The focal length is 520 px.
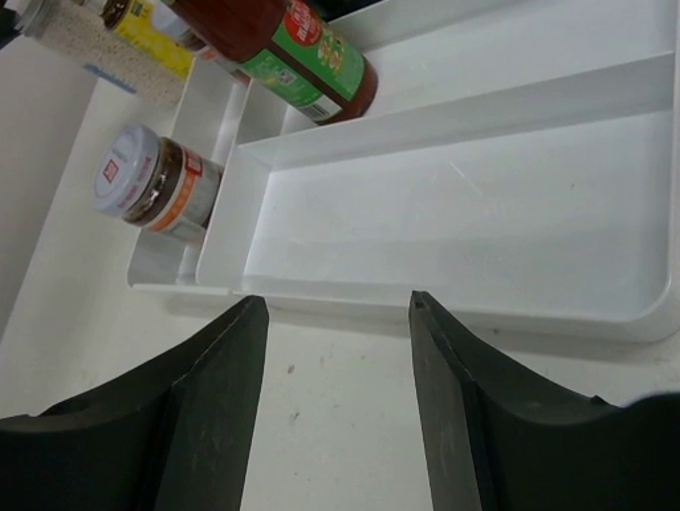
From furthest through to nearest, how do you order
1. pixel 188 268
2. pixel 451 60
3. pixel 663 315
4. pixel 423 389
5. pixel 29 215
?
1. pixel 29 215
2. pixel 188 268
3. pixel 451 60
4. pixel 663 315
5. pixel 423 389

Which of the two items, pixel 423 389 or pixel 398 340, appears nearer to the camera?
pixel 423 389

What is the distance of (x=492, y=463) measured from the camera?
61mm

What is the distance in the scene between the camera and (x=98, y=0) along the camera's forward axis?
40.3cm

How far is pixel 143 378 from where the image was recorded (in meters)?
0.088

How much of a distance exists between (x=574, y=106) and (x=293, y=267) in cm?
18.5

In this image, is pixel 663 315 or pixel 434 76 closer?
pixel 663 315

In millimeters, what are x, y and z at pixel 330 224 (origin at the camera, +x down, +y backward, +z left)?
(-19, -320, 6)

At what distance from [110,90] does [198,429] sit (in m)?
0.716

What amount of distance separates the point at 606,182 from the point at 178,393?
200mm

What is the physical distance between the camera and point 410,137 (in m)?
0.287

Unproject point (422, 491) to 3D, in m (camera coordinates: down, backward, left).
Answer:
(0.104, -0.232, -0.036)

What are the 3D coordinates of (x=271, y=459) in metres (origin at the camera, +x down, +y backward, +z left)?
(0.115, -0.298, 0.039)

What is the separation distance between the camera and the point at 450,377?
0.087 m

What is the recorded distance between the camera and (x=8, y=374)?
0.610 meters

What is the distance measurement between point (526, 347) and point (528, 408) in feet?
0.533

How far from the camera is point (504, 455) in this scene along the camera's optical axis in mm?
56

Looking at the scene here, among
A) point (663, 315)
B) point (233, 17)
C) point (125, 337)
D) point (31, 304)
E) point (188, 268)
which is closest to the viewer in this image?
point (663, 315)

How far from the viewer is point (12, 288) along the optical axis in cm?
72.8

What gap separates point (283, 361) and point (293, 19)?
0.194m

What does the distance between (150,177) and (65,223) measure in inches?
15.71

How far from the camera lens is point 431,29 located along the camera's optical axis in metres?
0.314
